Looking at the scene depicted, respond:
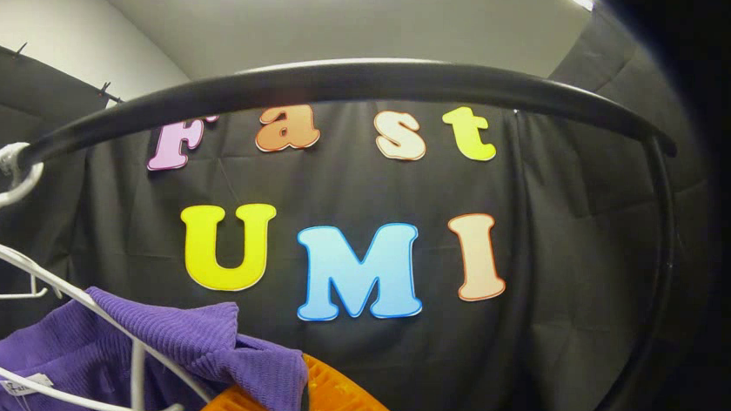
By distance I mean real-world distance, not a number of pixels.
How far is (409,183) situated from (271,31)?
2.155 metres

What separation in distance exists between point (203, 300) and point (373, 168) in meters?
0.753

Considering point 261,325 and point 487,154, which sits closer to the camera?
point 261,325

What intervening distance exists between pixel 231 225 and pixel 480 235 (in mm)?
835

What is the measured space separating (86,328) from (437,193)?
0.968 metres

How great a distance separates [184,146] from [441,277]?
1.075m

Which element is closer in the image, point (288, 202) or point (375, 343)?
point (375, 343)

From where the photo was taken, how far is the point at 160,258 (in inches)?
28.72

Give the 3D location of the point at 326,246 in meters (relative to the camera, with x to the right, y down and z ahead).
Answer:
(-0.116, 0.143, 0.841)

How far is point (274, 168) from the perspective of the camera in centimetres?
93.1

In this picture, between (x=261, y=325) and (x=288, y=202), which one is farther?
(x=288, y=202)

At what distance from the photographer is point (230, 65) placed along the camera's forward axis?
228.4 cm

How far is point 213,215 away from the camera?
82.7cm

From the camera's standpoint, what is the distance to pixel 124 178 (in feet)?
2.590

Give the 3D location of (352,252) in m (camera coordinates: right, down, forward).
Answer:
(-0.038, 0.163, 0.841)

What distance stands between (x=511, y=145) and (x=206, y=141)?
1229 millimetres

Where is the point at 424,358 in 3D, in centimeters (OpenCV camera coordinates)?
(21.0, 50.7, 72.5)

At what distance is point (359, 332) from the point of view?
2.433ft

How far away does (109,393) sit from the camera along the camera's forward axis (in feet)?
0.247

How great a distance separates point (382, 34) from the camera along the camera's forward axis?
2187mm

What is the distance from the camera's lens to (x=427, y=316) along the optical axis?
2.560 ft
